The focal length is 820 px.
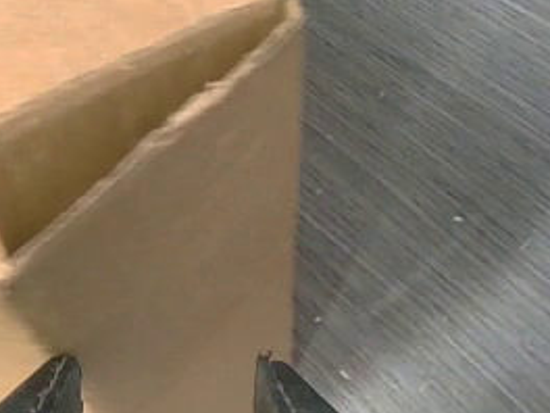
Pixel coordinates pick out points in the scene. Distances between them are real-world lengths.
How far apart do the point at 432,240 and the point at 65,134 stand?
18.3 centimetres

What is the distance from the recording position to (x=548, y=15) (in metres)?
0.286

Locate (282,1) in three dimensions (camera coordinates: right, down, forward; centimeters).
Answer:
(0.1, -3.2, 13.3)

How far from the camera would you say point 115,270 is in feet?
0.473

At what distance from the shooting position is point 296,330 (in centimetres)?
29.2

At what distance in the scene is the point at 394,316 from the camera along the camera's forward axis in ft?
0.918

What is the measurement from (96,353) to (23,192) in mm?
50

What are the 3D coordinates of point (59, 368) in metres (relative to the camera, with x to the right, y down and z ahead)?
(-0.036, 0.027, 0.132)

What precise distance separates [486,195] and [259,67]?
6.37 inches

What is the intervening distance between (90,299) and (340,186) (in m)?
0.167

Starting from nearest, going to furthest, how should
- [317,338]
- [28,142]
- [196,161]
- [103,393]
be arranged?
1. [28,142]
2. [196,161]
3. [103,393]
4. [317,338]

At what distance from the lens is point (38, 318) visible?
13.5cm

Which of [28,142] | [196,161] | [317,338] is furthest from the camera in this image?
[317,338]

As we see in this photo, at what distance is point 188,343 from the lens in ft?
0.629

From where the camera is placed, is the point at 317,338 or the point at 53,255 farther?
the point at 317,338

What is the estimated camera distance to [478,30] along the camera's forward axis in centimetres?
29.4

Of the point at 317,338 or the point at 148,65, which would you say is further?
the point at 317,338

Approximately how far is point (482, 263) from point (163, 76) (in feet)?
0.571

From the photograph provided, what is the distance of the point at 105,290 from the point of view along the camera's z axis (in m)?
0.146

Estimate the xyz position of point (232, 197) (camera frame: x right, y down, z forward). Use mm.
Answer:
(-9, -2, 159)

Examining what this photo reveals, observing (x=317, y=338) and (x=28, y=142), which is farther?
(x=317, y=338)

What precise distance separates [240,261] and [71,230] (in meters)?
0.066

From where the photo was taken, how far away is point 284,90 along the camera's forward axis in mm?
146
